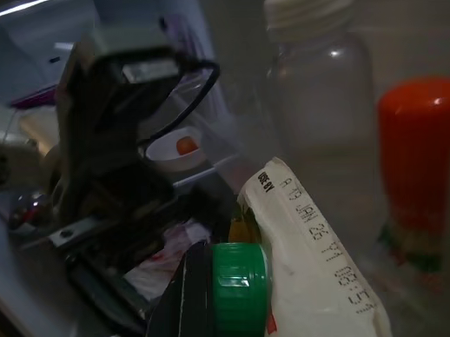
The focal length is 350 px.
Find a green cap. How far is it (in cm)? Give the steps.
Position in the image: (239, 276)
Edge pixels: (213, 300), (268, 300)
Size in the image = 268 - 213 = 55 px
Actual size ≈ 1.2 cm
Depth = focal length · actual size / size in the image = 350 · 1.2 / 55 = 7.6 cm
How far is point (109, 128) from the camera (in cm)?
17.1
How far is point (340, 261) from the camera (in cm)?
7.0
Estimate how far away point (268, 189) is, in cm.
9.3
